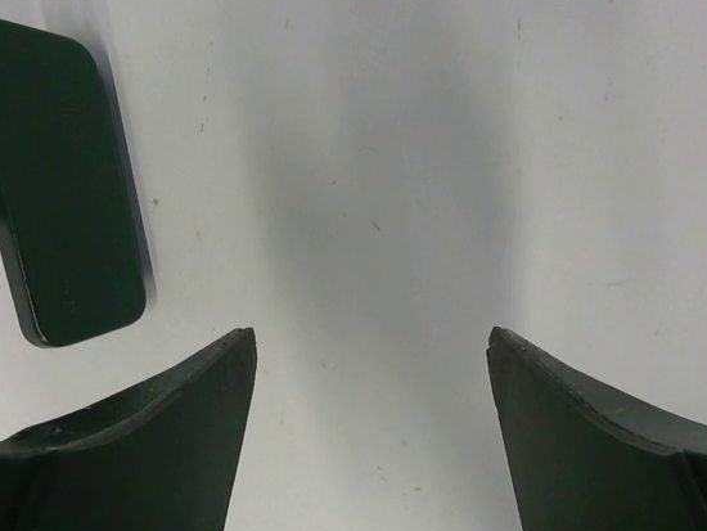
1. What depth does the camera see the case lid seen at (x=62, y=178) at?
273 mm
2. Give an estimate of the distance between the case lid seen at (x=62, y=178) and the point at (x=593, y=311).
282 mm
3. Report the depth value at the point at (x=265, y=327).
305 mm
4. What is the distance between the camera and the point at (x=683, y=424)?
76 mm
